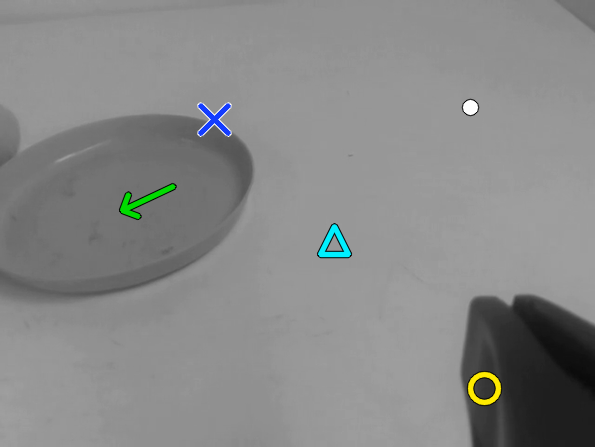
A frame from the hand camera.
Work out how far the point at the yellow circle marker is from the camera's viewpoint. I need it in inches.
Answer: roughly 3.4 inches
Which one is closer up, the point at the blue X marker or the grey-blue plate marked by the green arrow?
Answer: the grey-blue plate marked by the green arrow
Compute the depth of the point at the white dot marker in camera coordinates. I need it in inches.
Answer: roughly 19.1 inches
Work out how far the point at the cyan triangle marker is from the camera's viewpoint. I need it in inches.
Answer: roughly 14.2 inches
